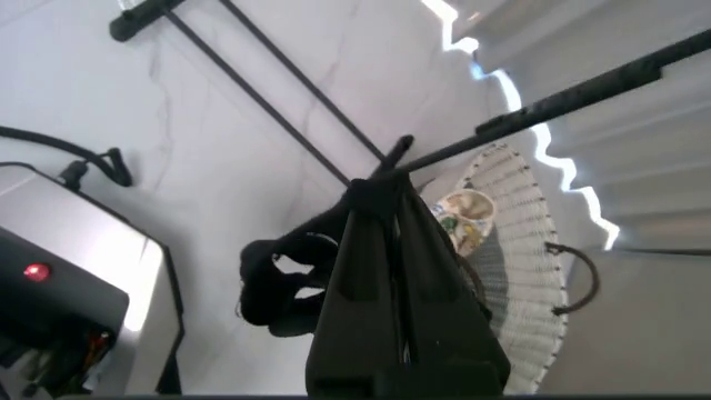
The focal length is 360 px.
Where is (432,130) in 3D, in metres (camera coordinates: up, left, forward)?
(0.237, -0.269, 1.213)

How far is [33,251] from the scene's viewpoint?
0.531m

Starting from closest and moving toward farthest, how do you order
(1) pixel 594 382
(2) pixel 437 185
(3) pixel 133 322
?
(3) pixel 133 322 → (2) pixel 437 185 → (1) pixel 594 382

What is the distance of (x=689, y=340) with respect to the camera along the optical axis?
1045 millimetres

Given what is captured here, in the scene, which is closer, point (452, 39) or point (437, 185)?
point (437, 185)

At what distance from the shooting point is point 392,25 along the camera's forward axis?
118.7 centimetres

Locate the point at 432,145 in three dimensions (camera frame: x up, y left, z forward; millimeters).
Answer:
(187, -267, 1205)

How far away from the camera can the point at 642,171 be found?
47.34 inches

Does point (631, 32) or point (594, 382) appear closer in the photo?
point (631, 32)

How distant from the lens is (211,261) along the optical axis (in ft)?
2.850

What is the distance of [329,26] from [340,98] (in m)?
0.227

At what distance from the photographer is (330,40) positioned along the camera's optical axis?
1.086 m

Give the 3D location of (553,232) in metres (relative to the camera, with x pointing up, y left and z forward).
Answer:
(-0.066, -0.417, 0.742)

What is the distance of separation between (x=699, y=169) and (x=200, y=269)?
147.0cm

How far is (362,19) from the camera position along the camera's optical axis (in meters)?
1.142

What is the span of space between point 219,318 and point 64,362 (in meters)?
0.328

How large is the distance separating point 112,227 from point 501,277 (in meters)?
0.815

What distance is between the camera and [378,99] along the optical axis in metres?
1.135

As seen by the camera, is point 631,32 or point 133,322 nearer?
point 133,322

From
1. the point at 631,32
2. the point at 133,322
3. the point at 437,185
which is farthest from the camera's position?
the point at 631,32

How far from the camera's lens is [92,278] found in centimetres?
55.9

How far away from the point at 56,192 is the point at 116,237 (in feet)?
0.358

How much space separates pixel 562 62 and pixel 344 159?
75.3cm
